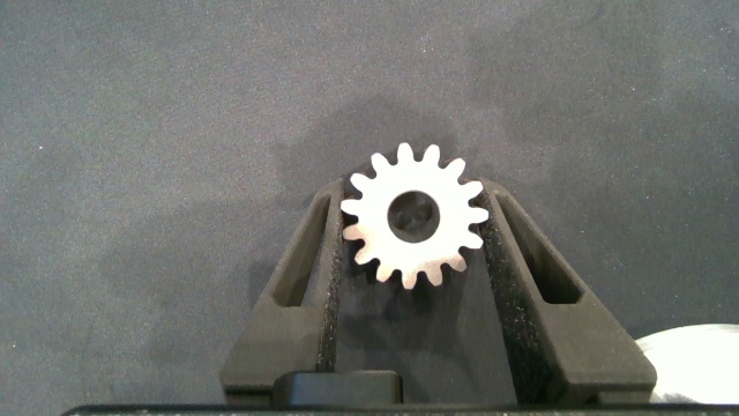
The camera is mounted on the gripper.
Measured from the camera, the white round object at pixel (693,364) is thirteen centimetres away.
